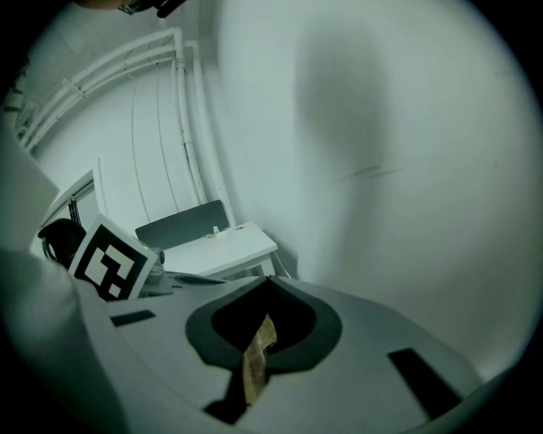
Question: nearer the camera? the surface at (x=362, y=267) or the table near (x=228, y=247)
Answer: I'd say the surface at (x=362, y=267).

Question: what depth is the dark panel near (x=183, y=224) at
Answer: 90 cm.

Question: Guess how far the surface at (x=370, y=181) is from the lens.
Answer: That's 20 cm.

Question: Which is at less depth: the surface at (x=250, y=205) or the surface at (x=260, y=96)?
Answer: That would be the surface at (x=260, y=96).

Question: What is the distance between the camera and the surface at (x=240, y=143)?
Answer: The depth is 101 cm.

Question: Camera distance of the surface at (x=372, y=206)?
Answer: That's 21 cm.

